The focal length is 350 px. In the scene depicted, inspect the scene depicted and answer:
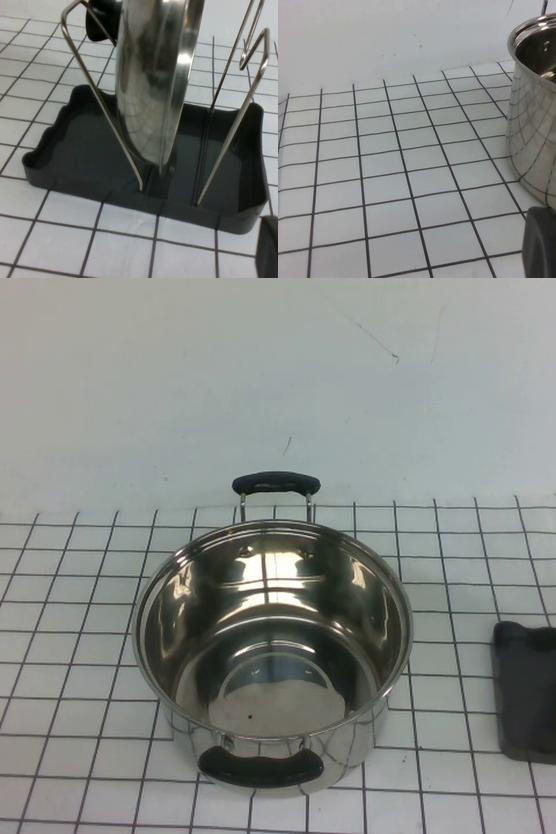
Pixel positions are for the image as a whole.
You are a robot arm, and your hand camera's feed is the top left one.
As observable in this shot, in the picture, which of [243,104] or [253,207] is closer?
[243,104]

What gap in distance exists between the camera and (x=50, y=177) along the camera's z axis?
0.30m

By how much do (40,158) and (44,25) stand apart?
28.7 centimetres

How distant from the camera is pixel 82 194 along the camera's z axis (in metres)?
0.30

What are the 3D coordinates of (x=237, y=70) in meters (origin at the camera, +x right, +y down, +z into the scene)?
(0.137, -0.096, 0.494)

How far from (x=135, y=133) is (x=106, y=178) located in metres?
0.12

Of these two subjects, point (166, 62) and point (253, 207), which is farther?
point (253, 207)

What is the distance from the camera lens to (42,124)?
1.248 ft

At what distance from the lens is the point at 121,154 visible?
35.2 centimetres

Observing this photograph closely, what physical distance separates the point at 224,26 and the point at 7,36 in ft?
1.04

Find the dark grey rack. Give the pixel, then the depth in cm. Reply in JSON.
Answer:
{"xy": [77, 156], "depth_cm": 34.6}

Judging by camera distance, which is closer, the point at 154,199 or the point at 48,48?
the point at 154,199

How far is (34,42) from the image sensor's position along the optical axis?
0.51m

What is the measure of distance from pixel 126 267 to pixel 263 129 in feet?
0.76

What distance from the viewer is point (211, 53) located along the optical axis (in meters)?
0.53

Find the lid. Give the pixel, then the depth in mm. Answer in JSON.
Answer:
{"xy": [154, 74], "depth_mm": 189}

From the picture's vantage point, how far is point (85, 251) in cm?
27.1

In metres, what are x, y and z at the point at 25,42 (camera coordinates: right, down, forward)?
(-0.160, -0.136, 0.506)

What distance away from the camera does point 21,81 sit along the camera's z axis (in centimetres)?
43.6
